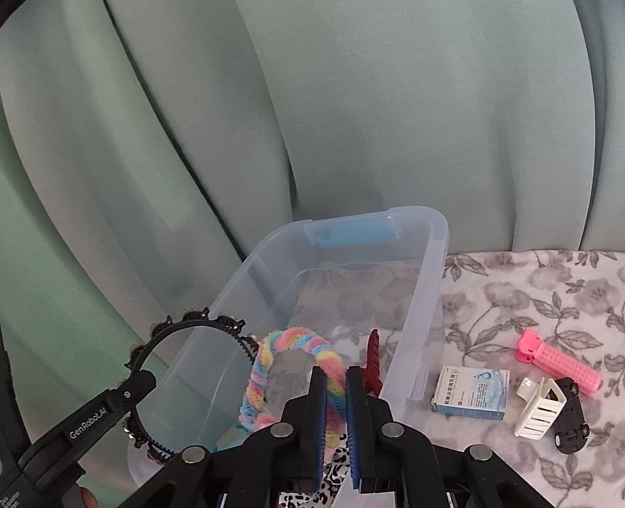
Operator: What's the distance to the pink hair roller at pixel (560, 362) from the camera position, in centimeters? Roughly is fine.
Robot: Approximately 19 cm
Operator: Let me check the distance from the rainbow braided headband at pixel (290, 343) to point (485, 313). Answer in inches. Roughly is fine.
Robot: Approximately 11 in
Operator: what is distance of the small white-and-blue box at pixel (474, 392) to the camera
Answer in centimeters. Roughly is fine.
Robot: Approximately 22 cm
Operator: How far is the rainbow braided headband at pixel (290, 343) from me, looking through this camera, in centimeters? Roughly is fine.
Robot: Approximately 14 cm
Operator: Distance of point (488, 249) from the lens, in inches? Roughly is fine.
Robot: Approximately 14 in
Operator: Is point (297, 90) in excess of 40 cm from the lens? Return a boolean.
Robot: False
